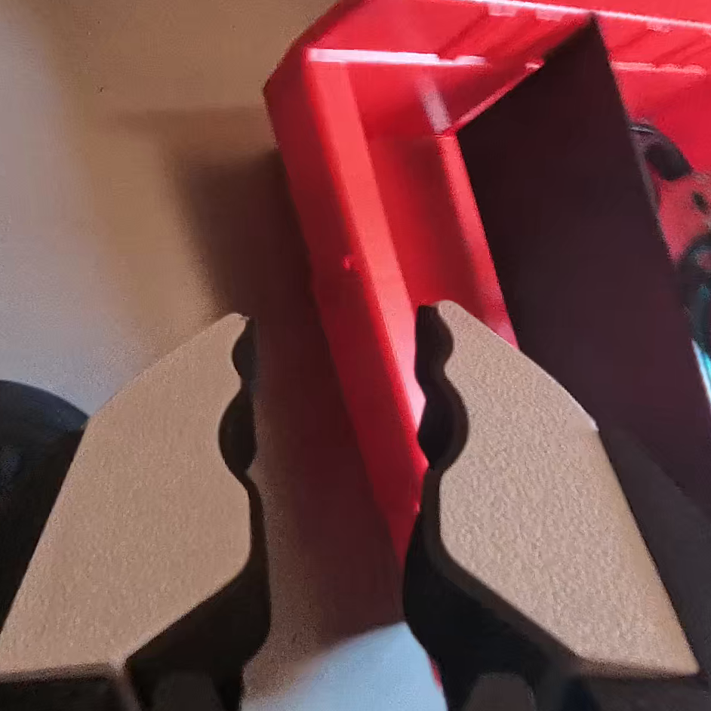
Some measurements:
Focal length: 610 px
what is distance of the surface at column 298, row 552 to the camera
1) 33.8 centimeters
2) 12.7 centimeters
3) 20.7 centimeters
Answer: 3
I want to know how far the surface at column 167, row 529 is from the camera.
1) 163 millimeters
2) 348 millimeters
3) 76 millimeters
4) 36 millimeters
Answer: 3
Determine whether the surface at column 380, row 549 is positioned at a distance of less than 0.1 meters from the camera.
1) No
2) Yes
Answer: 1
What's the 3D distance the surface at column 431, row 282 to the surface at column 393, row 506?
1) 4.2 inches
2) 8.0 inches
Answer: 1
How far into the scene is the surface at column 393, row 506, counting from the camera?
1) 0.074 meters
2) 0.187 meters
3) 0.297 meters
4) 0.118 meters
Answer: 2
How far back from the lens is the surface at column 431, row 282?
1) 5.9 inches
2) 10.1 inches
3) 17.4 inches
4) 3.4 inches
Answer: 2
